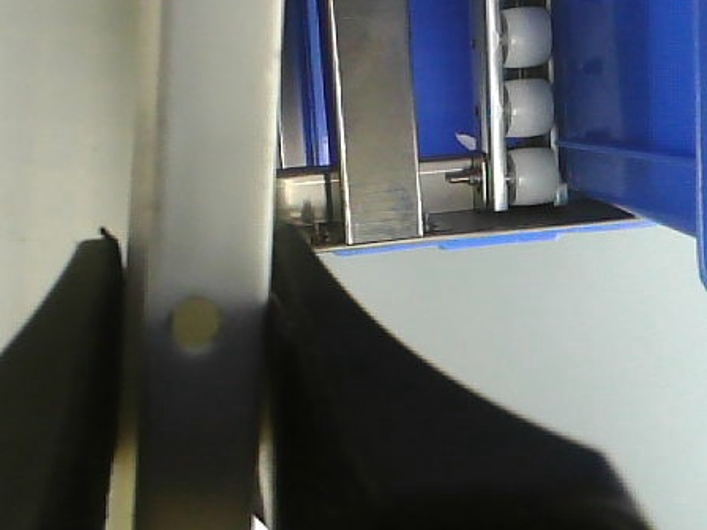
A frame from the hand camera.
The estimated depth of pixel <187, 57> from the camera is 8.9 centimeters.
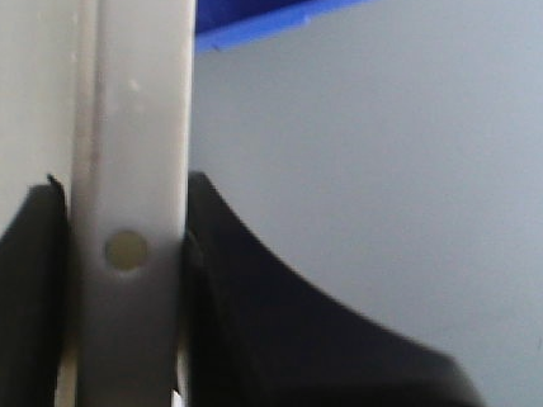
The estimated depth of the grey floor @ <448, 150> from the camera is 109.2 centimeters.
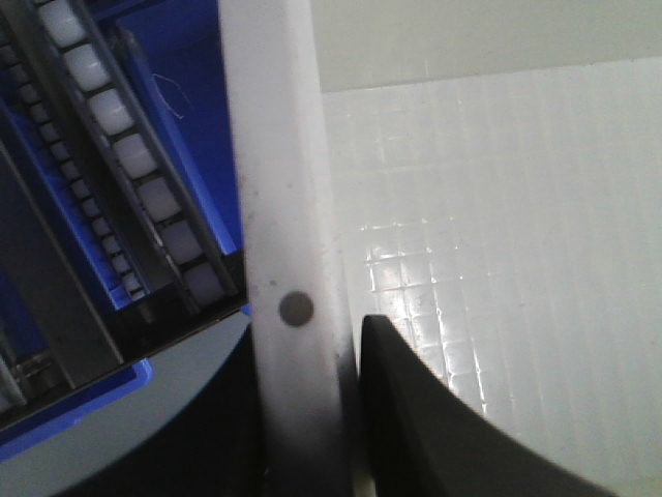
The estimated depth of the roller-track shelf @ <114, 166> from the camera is 37.2 centimeters.
